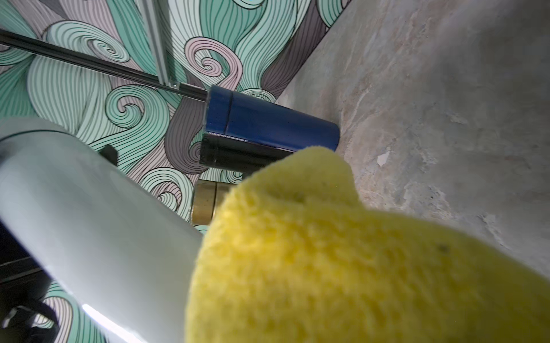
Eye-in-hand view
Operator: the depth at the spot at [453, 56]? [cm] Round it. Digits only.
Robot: 20
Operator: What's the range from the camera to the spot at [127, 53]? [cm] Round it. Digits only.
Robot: 62
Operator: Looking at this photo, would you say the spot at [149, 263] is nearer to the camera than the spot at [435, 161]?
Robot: Yes
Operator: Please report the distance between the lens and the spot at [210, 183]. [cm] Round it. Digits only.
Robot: 29
